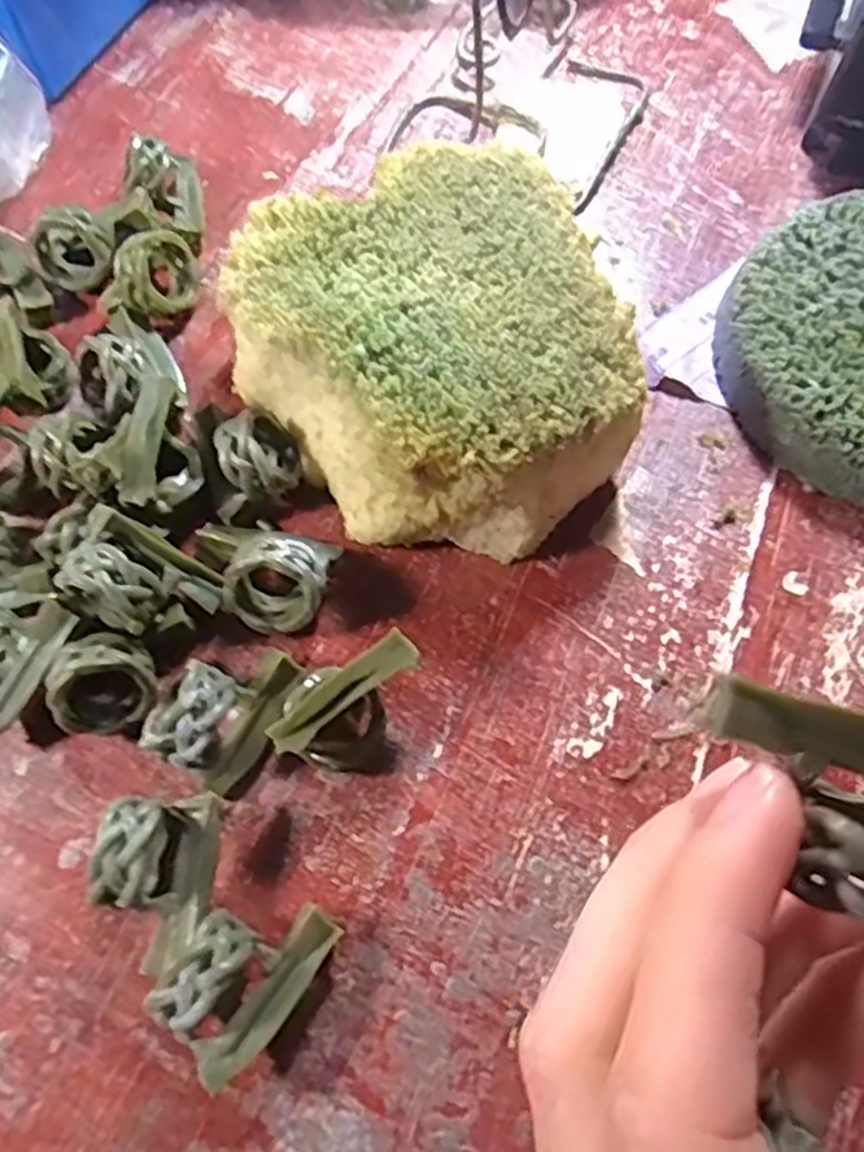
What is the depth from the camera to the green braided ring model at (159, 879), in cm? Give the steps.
Edges: (156, 798), (156, 979)
Actual size parallel to the image plane: about 4.1 cm
Size in the image = 979 - 798 = 181 px
Focal length: about 800 px
Distance = focal length * actual size / size in the image = 800 * 4.1 / 181 = 18.1 cm
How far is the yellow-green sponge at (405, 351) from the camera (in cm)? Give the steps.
Edges: (231, 375), (645, 375)
Actual size parallel to the image plane: about 11.6 cm
Size in the image = 645 - 231 = 414 px
Distance = focal length * actual size / size in the image = 800 * 11.6 / 414 = 22.4 cm
